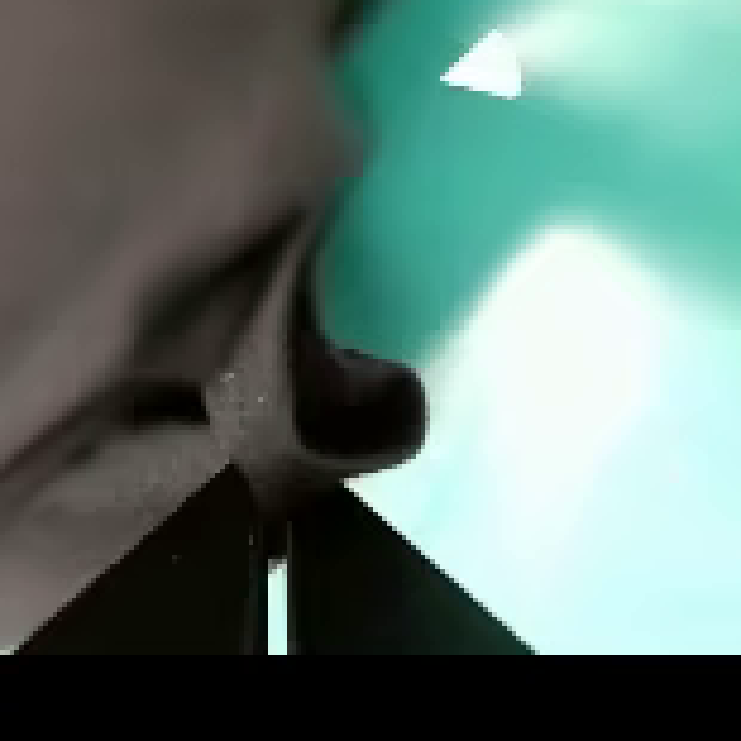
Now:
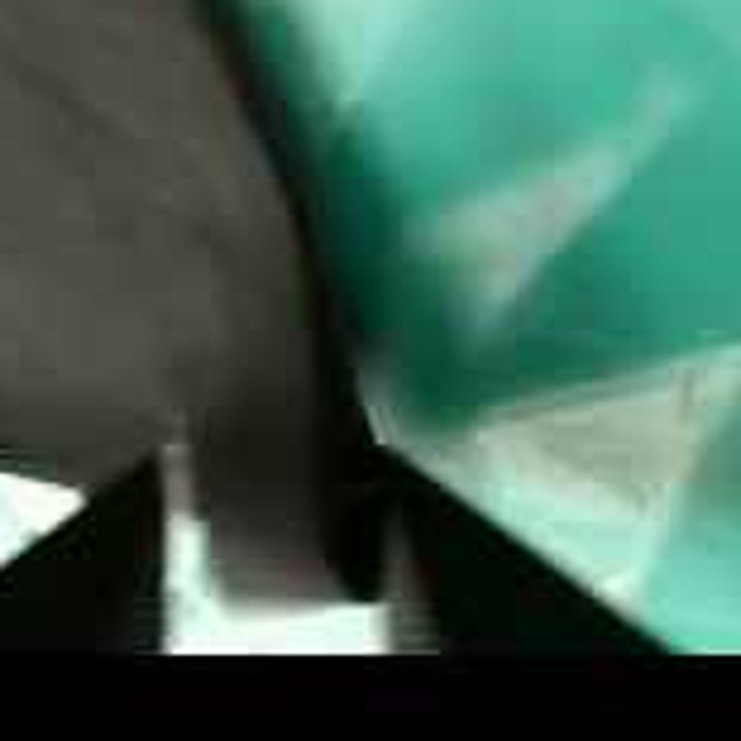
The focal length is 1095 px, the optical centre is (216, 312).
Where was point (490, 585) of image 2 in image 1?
on the gripper
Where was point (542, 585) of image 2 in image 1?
on the gripper
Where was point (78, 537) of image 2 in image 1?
on the gripper
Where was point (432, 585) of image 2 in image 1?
on the gripper
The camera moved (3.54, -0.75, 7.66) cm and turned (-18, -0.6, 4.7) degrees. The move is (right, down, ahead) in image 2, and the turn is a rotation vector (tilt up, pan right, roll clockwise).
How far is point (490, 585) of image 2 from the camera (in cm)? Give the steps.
Same point in image 1: it moves with the camera, so can't triangulate
Estimated depth ~ 12.1 cm
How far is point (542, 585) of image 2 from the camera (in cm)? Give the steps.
Same point in image 1: it moves with the camera, so can't triangulate
Estimated depth ~ 12.0 cm
